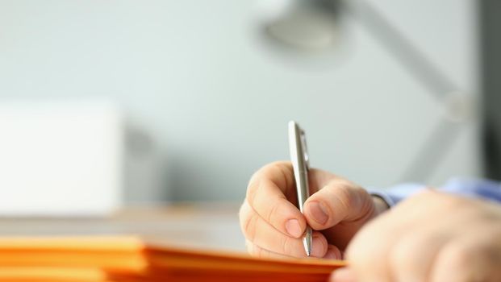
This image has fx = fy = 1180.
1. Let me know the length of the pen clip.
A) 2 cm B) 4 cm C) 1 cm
B) 4 cm
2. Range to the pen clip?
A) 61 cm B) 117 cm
B) 117 cm
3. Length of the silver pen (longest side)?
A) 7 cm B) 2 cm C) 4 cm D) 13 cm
D) 13 cm
